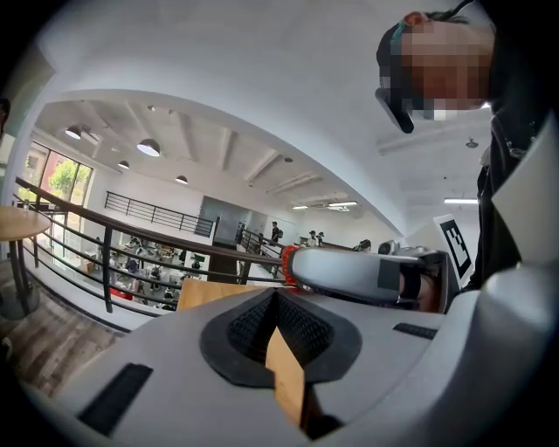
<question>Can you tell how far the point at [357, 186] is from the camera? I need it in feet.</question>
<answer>approx. 5.3 feet</answer>
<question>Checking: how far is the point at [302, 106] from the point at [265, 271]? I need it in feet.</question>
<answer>approx. 11.2 feet</answer>
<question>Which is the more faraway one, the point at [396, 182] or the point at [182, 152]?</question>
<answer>the point at [182, 152]</answer>
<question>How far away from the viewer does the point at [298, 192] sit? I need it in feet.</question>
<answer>approx. 18.6 feet</answer>
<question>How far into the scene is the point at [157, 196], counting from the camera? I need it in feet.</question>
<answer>approx. 14.6 feet</answer>
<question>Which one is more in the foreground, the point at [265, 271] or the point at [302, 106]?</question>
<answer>the point at [302, 106]</answer>
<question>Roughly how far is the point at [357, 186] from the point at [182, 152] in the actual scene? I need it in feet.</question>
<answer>approx. 18.5 feet</answer>
